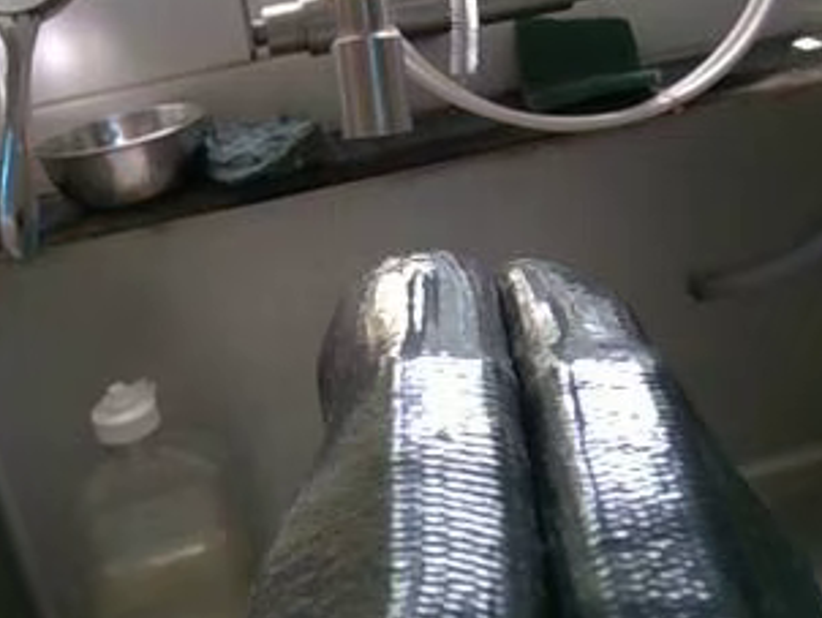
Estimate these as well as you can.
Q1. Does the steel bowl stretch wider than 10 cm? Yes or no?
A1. No.

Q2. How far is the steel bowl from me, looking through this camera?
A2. 51.5 cm.

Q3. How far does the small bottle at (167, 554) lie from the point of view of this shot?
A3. 49.9 cm.

